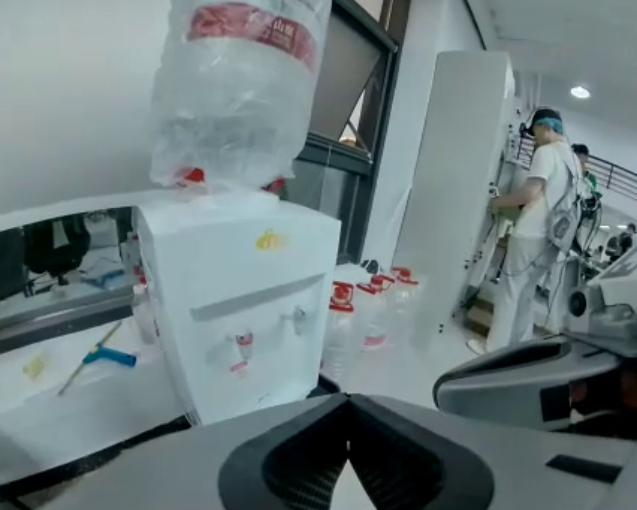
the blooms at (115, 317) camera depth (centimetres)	no blooms in this image
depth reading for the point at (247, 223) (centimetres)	27.7
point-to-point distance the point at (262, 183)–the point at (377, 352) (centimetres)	107.5
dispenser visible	yes
